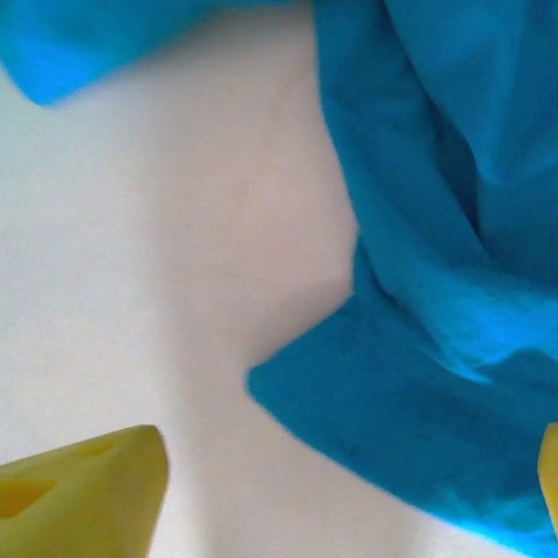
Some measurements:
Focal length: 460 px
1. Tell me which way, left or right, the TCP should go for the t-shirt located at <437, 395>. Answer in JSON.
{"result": "right"}
